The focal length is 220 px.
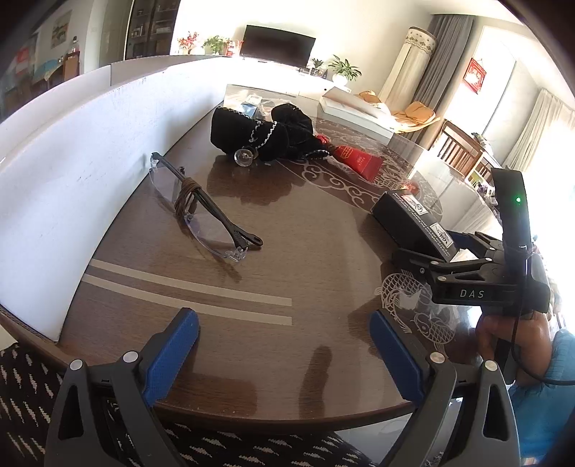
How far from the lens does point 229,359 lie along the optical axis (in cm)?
11.2

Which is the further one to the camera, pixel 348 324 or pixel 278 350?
pixel 348 324

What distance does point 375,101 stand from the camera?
1.83 meters

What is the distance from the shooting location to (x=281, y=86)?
2259mm

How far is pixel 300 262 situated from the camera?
0.17 m

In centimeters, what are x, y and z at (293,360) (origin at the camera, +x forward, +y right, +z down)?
(12.0, 0.7, 6.6)

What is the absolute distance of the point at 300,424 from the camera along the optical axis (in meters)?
0.10

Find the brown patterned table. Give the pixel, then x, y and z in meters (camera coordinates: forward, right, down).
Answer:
(309, 230), at (0.192, 0.025, -0.017)

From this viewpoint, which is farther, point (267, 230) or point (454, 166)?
point (454, 166)

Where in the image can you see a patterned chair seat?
(32, 381)

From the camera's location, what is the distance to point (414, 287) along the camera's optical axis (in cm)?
18.3

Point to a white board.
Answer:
(72, 151)

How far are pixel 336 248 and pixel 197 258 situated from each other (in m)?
0.11

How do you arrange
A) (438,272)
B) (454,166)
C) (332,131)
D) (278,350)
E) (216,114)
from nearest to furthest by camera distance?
(278,350) → (438,272) → (216,114) → (332,131) → (454,166)

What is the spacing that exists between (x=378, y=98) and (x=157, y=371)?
273.8cm

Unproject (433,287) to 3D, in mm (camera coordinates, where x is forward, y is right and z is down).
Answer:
(133, 112, 27)

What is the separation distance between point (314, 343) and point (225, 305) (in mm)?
61

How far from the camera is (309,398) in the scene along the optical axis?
107 millimetres

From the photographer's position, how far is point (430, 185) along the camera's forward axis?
382 millimetres

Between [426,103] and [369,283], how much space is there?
114.77 inches
